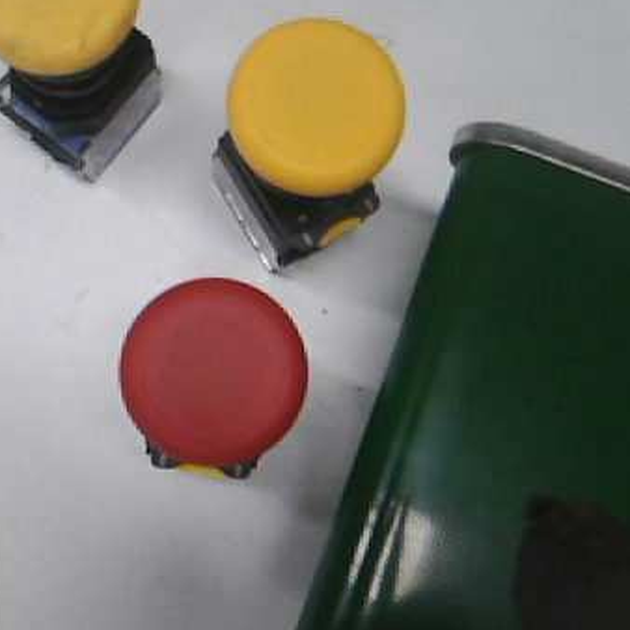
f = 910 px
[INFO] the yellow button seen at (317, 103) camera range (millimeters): 193
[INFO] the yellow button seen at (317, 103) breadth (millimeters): 37
